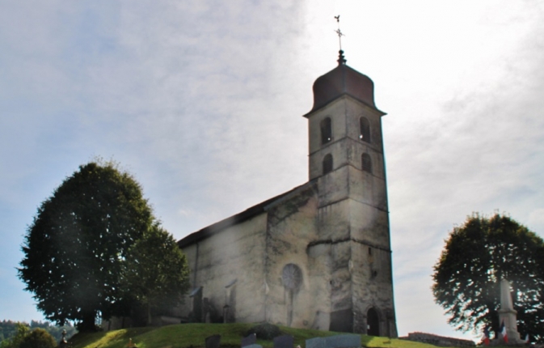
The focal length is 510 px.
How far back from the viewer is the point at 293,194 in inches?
1359

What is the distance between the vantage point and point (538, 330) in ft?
109

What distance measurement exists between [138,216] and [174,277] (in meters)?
5.42

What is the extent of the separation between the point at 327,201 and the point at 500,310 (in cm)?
1258

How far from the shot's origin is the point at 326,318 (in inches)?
1252

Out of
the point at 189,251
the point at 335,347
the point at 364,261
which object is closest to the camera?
the point at 335,347

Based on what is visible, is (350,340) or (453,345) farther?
(453,345)

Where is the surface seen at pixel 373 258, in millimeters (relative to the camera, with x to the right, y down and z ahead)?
(6673, 5537, 33463)

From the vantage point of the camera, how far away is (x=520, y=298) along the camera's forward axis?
3418cm

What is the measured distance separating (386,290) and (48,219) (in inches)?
885

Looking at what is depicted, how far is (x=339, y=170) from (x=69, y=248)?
18.3m

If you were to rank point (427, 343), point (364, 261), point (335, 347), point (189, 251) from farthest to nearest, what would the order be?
1. point (189, 251)
2. point (364, 261)
3. point (427, 343)
4. point (335, 347)

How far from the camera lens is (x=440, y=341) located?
1102 inches

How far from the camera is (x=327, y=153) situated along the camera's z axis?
36504mm

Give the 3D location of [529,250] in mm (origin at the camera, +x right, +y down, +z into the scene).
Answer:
(17540, 5199, 34807)

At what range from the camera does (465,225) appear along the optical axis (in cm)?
3796

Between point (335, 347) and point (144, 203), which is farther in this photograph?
point (144, 203)

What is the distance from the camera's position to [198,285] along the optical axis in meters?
37.7

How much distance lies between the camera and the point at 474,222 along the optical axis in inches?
1477

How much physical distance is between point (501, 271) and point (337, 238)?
11669 mm

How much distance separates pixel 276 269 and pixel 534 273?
57.1 feet

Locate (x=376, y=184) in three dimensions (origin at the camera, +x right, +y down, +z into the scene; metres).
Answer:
(7.34, 0.77, 35.97)

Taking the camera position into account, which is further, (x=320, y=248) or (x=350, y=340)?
(x=320, y=248)
